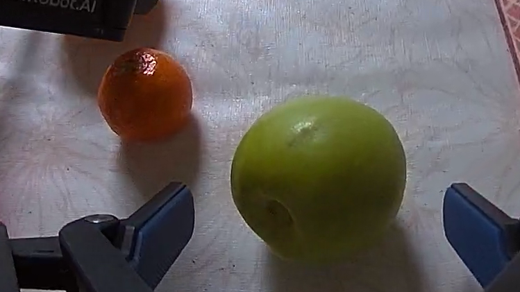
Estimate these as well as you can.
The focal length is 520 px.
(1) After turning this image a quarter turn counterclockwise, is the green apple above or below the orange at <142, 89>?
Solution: above
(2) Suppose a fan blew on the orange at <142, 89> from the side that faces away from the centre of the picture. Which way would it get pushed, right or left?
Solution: right
